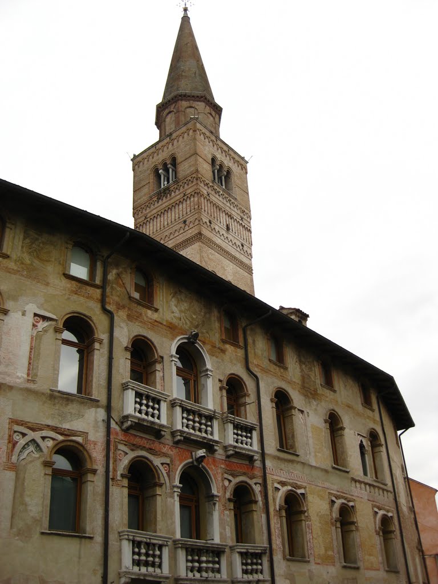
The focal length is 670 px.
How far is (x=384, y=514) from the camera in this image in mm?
23719

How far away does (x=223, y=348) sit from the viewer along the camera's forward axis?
1959 centimetres

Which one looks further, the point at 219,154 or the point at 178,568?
the point at 219,154

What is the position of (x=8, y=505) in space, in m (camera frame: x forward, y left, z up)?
(12.57, 3.96, -4.01)

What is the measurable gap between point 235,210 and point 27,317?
36.6m

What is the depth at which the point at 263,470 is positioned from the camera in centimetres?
1866

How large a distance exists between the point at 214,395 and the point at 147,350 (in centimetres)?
247

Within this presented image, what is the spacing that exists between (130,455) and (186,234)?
31.7 m

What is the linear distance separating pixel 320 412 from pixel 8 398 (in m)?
12.1

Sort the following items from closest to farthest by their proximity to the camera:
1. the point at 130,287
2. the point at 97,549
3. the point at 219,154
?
the point at 97,549, the point at 130,287, the point at 219,154

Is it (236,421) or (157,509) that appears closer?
(157,509)

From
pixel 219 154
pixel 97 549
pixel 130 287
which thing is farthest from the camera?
pixel 219 154

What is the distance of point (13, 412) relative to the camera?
1345cm

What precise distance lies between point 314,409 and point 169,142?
3287 cm

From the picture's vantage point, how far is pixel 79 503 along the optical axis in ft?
46.2

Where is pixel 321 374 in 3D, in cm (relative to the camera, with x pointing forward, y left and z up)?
(2380, -365, -294)

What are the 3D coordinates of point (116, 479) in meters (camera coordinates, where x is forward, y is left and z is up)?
(14.65, 2.25, -4.11)

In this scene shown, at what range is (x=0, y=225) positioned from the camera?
15.3 metres

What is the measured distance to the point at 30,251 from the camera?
15.5m

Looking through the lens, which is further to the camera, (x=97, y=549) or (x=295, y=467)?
(x=295, y=467)

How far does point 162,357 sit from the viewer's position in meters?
17.3

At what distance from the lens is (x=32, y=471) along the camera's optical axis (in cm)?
1327

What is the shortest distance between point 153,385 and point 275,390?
5358 millimetres
